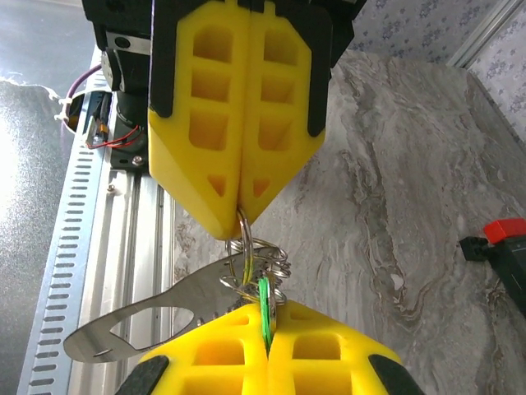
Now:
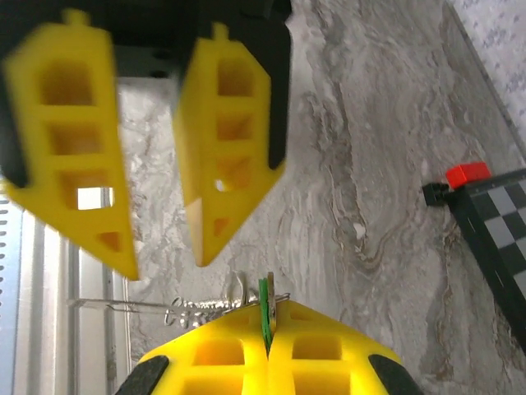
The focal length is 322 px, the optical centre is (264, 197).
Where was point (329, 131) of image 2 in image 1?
[363, 185]
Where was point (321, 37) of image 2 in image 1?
[354, 103]
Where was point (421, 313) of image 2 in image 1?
[469, 373]
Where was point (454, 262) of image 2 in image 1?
[502, 321]
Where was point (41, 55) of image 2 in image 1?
moved
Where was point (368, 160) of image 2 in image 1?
[403, 214]
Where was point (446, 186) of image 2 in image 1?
[485, 241]
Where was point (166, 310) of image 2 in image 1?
hidden
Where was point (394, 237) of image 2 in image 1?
[433, 290]
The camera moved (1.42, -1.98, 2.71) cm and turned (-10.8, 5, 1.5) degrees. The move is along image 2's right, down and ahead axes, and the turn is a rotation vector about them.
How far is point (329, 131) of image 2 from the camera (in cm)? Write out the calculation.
Match in image 1: (363, 185)
Lens distortion: small
Without the rotation = (363, 185) rotated by (10.8, -5, -1.5) degrees = (334, 122)
Parallax in y = 122 - 131 = -9 px, too small to triangulate
Estimated depth ≈ 47.8 cm
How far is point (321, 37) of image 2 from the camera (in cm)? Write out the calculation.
Match in image 1: (354, 103)
Lens distortion: small
Without the rotation = (354, 103) rotated by (10.8, -5, -1.5) degrees = (327, 33)
Parallax in x = 327 - 321 = 6 px, too small to triangulate
Estimated depth ≈ 55.3 cm
